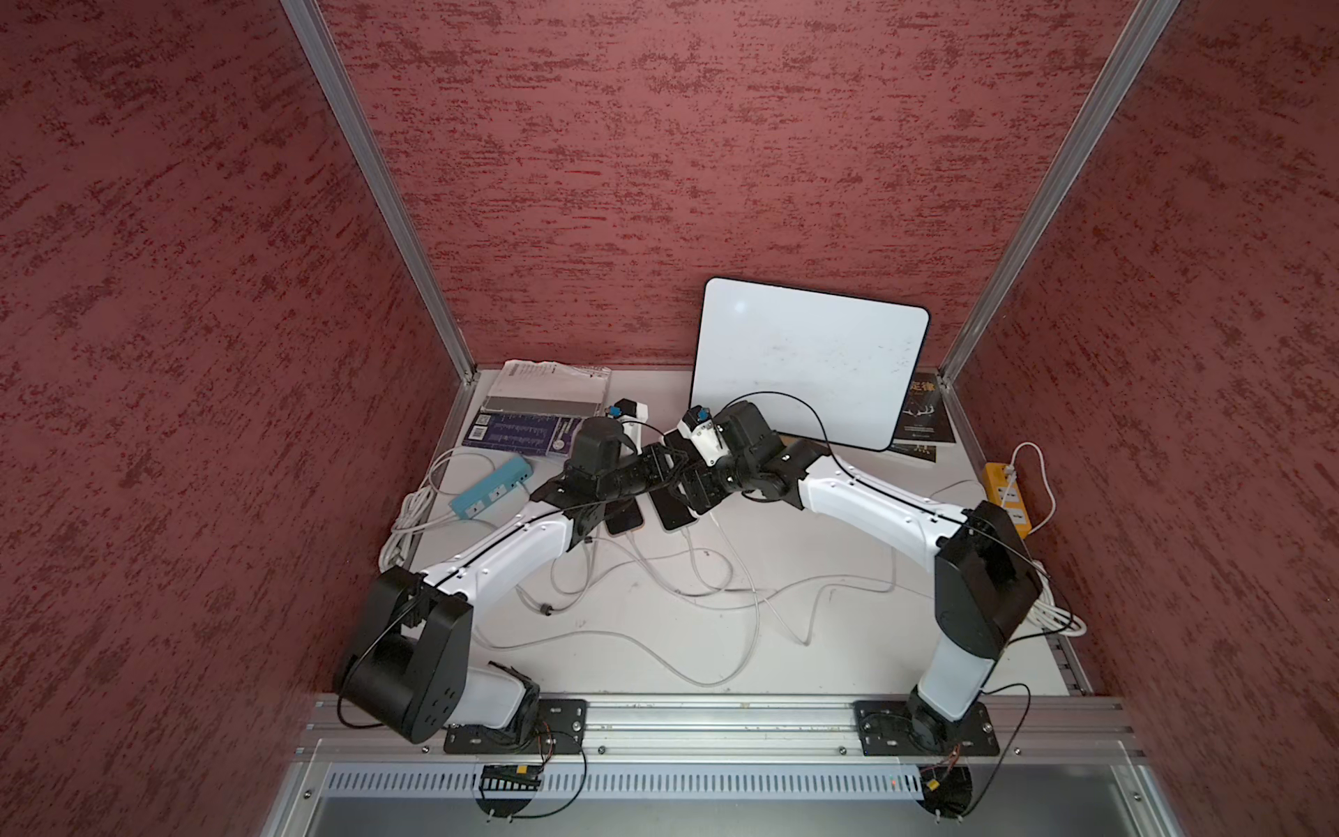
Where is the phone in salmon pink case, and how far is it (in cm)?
(619, 522), 96.4 cm
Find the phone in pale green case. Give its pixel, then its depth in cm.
(679, 514), 82.2 cm
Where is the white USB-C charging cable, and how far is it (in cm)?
(759, 619), 81.5 cm
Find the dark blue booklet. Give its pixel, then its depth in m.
(516, 434), 1.076 m
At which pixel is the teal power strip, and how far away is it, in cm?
(466, 506), 95.1 cm
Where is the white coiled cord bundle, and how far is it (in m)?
(418, 509), 0.990 m
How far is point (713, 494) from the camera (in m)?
0.77
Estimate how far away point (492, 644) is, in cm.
82.7
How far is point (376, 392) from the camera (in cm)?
92.1
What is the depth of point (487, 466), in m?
1.06
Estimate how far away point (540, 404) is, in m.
1.10
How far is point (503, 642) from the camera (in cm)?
83.2
